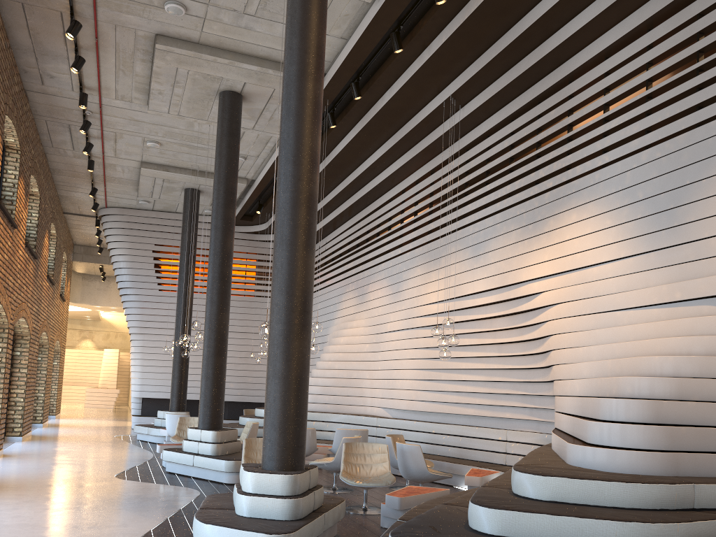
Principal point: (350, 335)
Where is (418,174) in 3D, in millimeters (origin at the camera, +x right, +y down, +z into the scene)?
(1216, -2889, 11081)

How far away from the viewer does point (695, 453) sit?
4.34m

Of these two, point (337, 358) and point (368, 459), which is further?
point (337, 358)

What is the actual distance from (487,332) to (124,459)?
21.9 feet

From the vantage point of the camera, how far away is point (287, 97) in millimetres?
5460

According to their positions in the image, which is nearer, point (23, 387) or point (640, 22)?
point (640, 22)

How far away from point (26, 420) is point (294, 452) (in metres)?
10.6

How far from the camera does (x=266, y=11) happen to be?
783 centimetres

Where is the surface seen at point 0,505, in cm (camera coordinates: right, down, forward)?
(-378, 184, 666)

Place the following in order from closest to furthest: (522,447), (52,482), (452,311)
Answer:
(52,482) < (522,447) < (452,311)

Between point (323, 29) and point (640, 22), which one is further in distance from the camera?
point (640, 22)

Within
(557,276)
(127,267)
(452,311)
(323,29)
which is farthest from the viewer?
(127,267)

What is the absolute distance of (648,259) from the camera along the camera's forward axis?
604 centimetres

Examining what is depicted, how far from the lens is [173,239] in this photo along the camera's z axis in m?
17.5

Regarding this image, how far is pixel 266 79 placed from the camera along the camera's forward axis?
9298mm

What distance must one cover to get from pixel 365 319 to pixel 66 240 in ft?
38.0

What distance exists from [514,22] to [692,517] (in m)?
5.89

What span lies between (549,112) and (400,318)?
454cm

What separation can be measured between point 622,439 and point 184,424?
28.3 ft

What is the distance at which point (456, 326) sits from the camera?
967cm

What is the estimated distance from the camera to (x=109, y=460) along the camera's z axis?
34.9ft

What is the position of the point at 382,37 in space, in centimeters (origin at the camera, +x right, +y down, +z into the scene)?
(43, -396, 819)

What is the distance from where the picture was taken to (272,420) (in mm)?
5198
